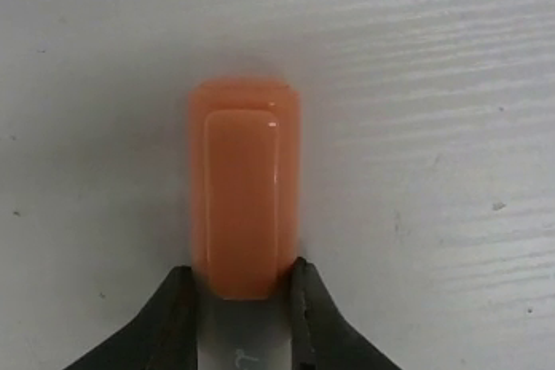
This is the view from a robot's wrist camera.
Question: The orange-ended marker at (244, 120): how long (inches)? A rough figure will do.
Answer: about 2 in

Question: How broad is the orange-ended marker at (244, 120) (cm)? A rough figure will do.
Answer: about 2 cm

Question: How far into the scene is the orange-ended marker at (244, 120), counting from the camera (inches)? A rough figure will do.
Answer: about 5 in

